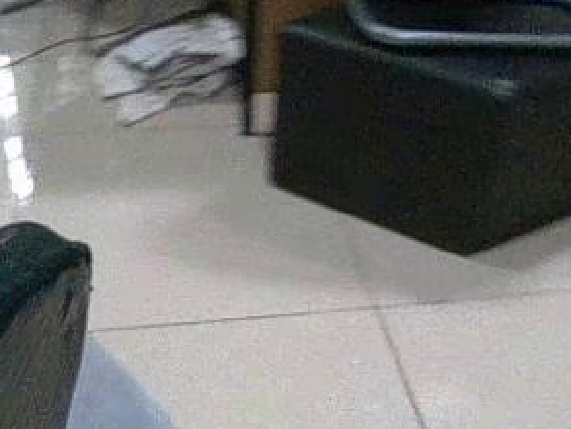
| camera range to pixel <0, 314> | 7 centimeters |
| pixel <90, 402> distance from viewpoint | 66 centimeters |
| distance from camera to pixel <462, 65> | 108 centimeters |
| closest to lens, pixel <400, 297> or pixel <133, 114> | pixel <400, 297> |
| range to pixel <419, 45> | 110 centimeters |
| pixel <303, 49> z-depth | 116 centimeters |
